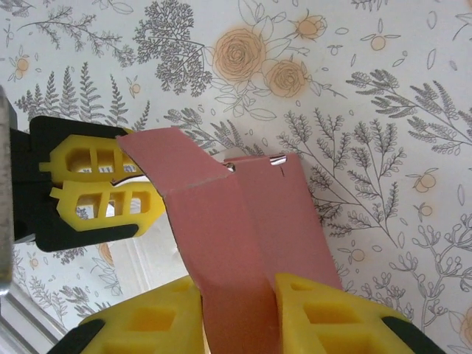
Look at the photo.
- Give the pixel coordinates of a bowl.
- not in this picture
- Point to a bent pink strip.
- (x=232, y=243)
